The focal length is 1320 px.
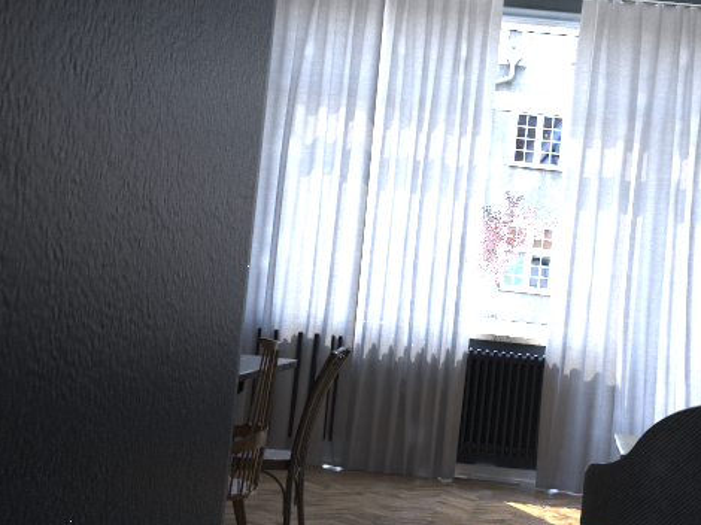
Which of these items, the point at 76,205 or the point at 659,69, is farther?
the point at 659,69

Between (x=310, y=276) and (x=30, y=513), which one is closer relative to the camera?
(x=30, y=513)

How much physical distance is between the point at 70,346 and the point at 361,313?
6.14 m

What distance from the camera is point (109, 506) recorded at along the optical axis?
60.6 inches

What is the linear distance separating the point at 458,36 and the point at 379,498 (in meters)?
2.62

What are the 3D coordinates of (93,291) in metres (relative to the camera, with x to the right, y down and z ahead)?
(-0.26, 0.03, 1.42)

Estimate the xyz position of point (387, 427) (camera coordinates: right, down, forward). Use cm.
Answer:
(21, 93, 746)

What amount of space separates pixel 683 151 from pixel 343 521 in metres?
2.88

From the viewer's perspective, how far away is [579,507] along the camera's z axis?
22.3 feet

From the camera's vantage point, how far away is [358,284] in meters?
7.48

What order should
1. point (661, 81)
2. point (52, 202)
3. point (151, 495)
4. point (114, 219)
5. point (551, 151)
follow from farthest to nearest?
1. point (551, 151)
2. point (661, 81)
3. point (151, 495)
4. point (114, 219)
5. point (52, 202)

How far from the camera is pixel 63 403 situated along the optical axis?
1.37 m

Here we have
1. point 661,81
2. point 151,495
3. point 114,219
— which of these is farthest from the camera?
point 661,81

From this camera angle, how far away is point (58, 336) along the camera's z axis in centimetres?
134

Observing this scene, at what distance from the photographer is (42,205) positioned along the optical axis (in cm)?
127

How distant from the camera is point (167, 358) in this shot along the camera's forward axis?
5.60 feet

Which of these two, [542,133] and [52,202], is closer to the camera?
[52,202]

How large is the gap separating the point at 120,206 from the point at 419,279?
19.6 ft

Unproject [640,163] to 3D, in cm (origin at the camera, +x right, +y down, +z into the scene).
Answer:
(161, -55, 723)

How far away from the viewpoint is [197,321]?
182 centimetres

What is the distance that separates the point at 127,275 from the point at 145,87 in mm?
211

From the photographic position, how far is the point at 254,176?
2.06 metres

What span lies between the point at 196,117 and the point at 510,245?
591 centimetres
